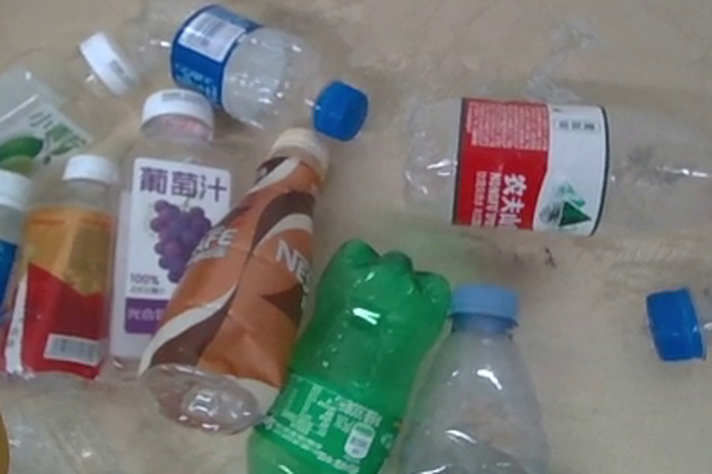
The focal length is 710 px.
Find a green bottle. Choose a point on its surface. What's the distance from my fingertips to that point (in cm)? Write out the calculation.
Where the fingertips would meet: at (361, 422), depth ≈ 9.4 cm
Green bottle: at (318, 449), depth ≈ 29.3 cm
Ahead = object depth - fingertip depth = 29.3 - 9.4 = 19.9 cm
Right of the fingertips ≈ -1.6 cm
Down from the fingertips ≈ 8.3 cm
Distance = √(ahead² + right² + down²) = √(19.9² + (-1.6)² + 8.3²) = 21.6 cm
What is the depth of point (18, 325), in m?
0.35
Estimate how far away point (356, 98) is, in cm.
38.4
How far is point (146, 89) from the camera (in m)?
0.46
